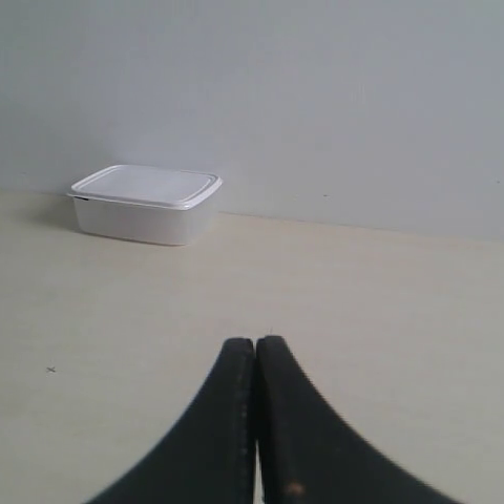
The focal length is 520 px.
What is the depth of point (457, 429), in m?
0.393
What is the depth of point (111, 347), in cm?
48.8
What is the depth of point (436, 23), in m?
0.599
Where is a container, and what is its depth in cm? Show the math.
Pixel: (127, 202)
Opposite edges: (69, 195), (215, 212)
Apparent size = √((215 − 69)² + (212 − 195)²) = 147 px
True size ≈ 19.8 cm
Distance from the camera = focal length × true size / apparent size = 520 × 19.8 / 147 = 70.0 cm
